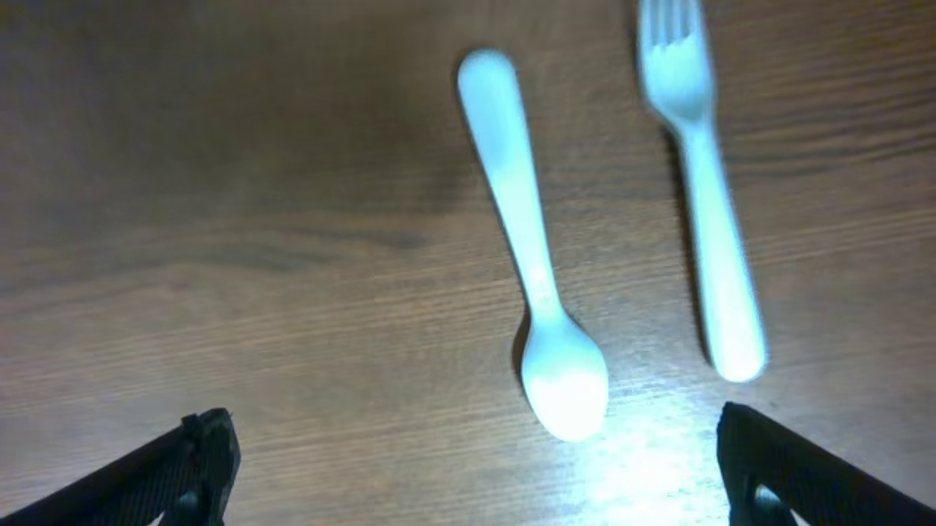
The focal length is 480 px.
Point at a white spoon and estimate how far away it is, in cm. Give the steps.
Position in the image: (563, 373)
Endpoints: (466, 59), (584, 438)
Span in pixels = sqrt((584 - 466)^2 + (438 - 59)^2) = 397 px
Real span: about 15.8 cm
Distance from the camera = focal length * real span / span in pixels = 480 * 15.8 / 397 = 19.1 cm
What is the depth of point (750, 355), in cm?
18.9
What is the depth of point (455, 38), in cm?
18.6
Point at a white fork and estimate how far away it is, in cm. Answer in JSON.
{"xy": [677, 73], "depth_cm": 18.2}
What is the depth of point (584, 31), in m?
0.185
